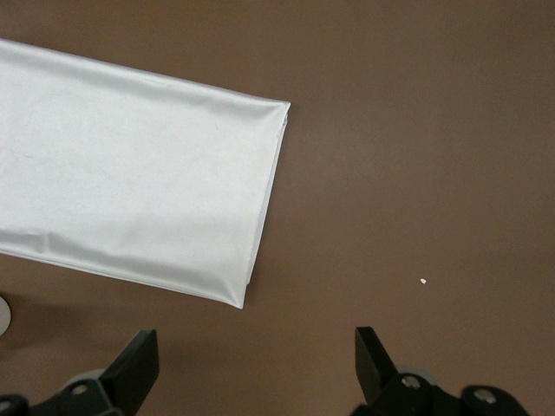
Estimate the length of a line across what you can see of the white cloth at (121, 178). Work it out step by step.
Physical size ≈ 34.8 cm
Endpoints: (100, 274), (145, 71)
Apparent size = √((145 − 100)² + (274 − 71)²) = 208 px
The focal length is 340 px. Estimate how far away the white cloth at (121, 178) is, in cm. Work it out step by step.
Depth = focal length × physical size / apparent size = 340 × 34.8 / 208 = 56.9 cm
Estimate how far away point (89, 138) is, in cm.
55.7
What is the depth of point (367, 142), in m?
0.562
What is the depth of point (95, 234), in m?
0.566
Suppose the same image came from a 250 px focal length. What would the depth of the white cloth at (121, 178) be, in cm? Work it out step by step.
Depth = focal length × physical size / apparent size = 250 × 34.8 / 208 = 41.8 cm
